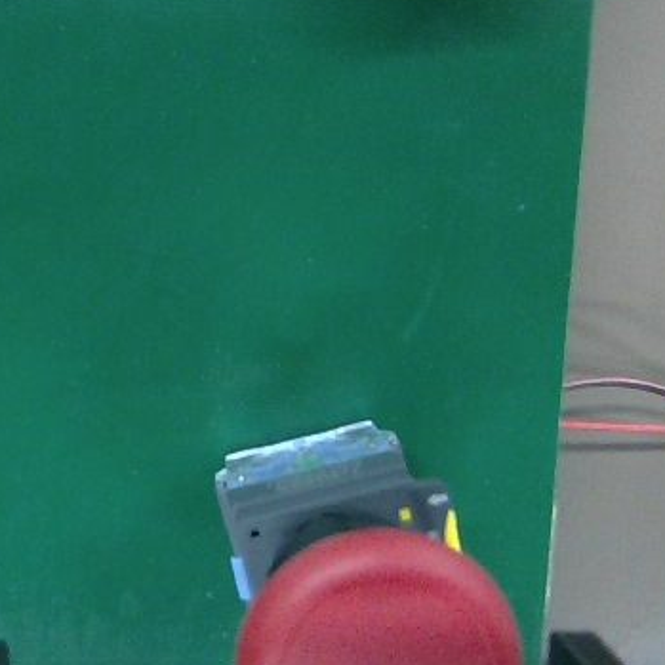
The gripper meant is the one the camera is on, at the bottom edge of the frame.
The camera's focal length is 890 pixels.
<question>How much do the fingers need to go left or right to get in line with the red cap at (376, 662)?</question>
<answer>1.4 cm right</answer>
